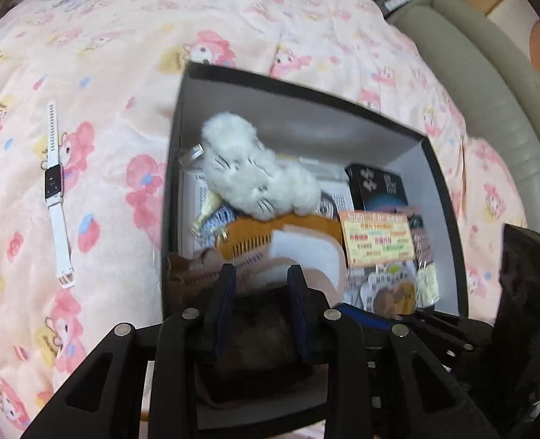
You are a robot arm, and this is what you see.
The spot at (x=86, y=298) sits 12.4 cm from the camera.
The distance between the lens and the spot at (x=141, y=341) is 6.5 cm.
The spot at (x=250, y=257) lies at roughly 16.4 cm from the camera.
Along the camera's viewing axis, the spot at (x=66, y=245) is 14.0 cm out.
